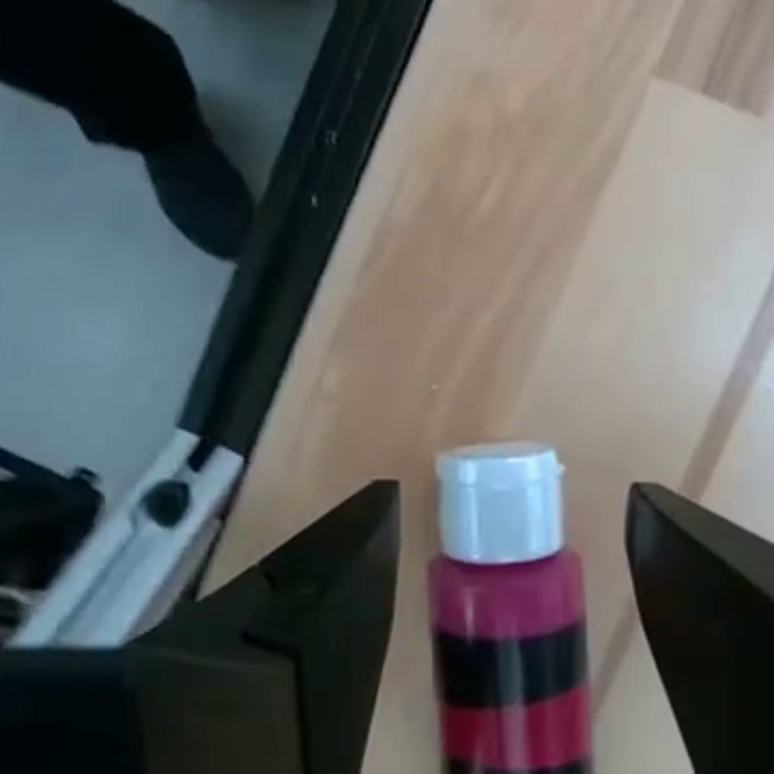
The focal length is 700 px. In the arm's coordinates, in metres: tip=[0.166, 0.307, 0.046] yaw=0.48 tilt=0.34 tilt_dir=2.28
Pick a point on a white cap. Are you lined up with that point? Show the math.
White cap: pixel (499, 476)
Where the gripper would land: (515, 482)
Offset right in the picture ≈ -0.003 m
Offset up in the picture ≈ 0.001 m
Picture right, in the arm's axes = (cos(yaw), sin(yaw)) = (cos(0.48), sin(0.48)) = (0.887, 0.462)
Picture up, in the arm's axes = (-sin(yaw), cos(yaw)) = (-0.462, 0.887)
Move = offset right × picture right + offset up × picture up = -0.003 × (0.887, 0.462) + 0.001 × (-0.462, 0.887) = (-0.003, 0.000) m
Target = tip + move = (0.166, 0.307) + (-0.003, 0.000) = (0.163, 0.307) m
Distance to move = √((-0.003)² + 0.000²) = 0.003 m
Lined up (within 0.02 m)? 0.003 < 0.02, so yes
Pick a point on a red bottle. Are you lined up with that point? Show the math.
Red bottle: pixel (504, 570)
Where the gripper would land: (515, 482)
Offset right in the picture ≈ -0.002 m
Offset up in the picture ≈ -0.017 m
Picture right, in the arm's axes = (cos(yaw), sin(yaw)) = (cos(0.48), sin(0.48)) = (0.887, 0.462)
Picture up, in the arm's axes = (-sin(yaw), cos(yaw)) = (-0.462, 0.887)
Move = offset right × picture right + offset up × picture up = -0.002 × (0.887, 0.462) + (-0.017) × (-0.462, 0.887) = (0.006, -0.016) m
Target = tip + move = (0.166, 0.307) + (0.006, -0.016) = (0.172, 0.291) m
Distance to move = √(0.006² + (-0.016)²) = 0.017 m
Lined up (within 0.02 m)? 0.017 < 0.02, so yes
